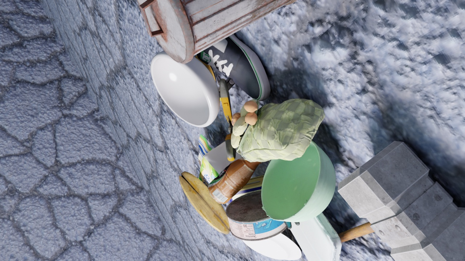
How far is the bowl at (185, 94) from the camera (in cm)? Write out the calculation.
Edge pixels: (193, 57), (193, 126)
True span across the line of sight ≈ 14.3 cm
Span in pixels = 126 - 57 = 69 px
Focal length ≈ 330 px
Depth = focal length * true span / span in pixels = 330 * 14.3 / 69 = 68.4 cm
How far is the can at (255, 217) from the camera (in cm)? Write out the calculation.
Edge pixels: (236, 197), (268, 238)
True span across the line of sight ≈ 10.8 cm
Span in pixels = sqrt((268 - 236)^2 + (238 - 197)^2) = 52 px
Depth = focal length * true span / span in pixels = 330 * 10.8 / 52 = 68.5 cm
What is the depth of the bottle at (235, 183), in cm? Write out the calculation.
Edge pixels: (217, 202), (260, 162)
True span across the line of sight ≈ 13.0 cm
Span in pixels = sqrt((260 - 217)^2 + (202 - 162)^2) = 59 px
Depth = focal length * true span / span in pixels = 330 * 13.0 / 59 = 72.7 cm
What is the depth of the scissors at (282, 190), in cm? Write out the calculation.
Edge pixels: (285, 160), (285, 221)
True span across the line of sight ≈ 12.1 cm
Span in pixels = 221 - 160 = 61 px
Depth = focal length * true span / span in pixels = 330 * 12.1 / 61 = 65.5 cm
